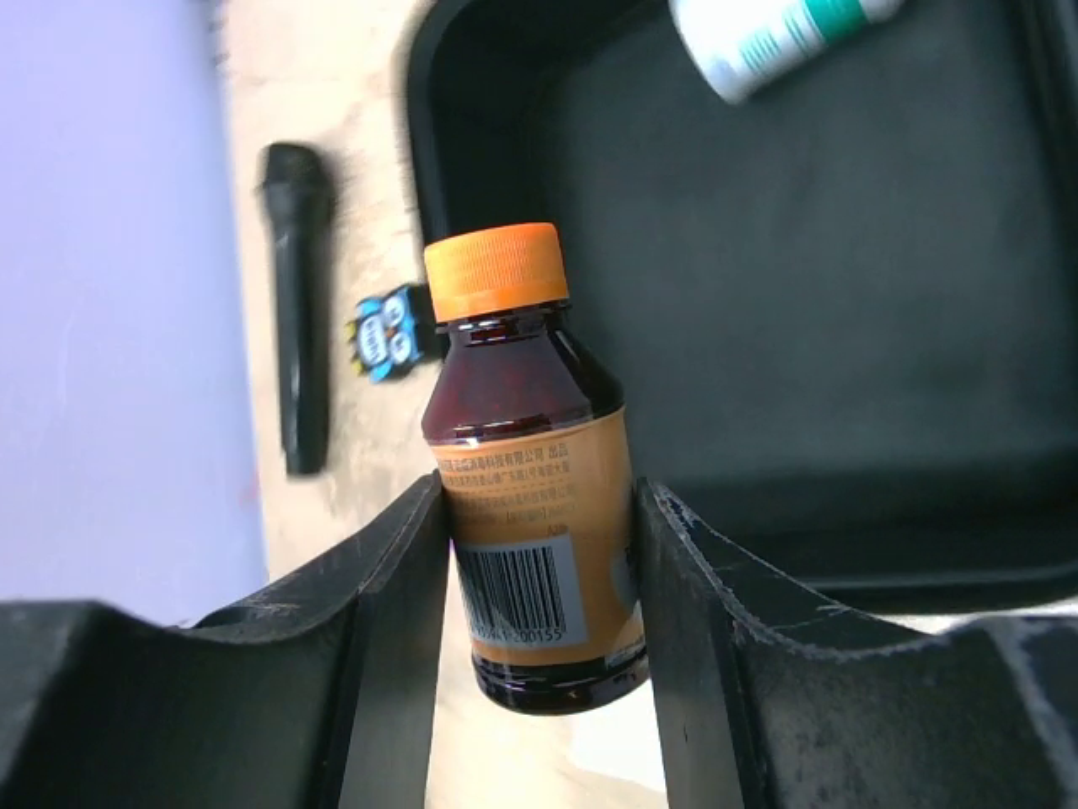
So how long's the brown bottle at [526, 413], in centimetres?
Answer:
Approximately 9.4 cm.
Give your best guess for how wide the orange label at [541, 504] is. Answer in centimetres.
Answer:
I'd put it at 3.5 cm.
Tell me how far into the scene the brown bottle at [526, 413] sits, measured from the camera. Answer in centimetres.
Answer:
Estimated at 12.1 cm.
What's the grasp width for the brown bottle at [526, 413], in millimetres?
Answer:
37 mm or so.
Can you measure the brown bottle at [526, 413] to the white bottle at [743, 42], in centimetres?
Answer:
18.7 cm or so.
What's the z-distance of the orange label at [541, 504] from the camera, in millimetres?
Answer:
Its depth is about 124 mm.
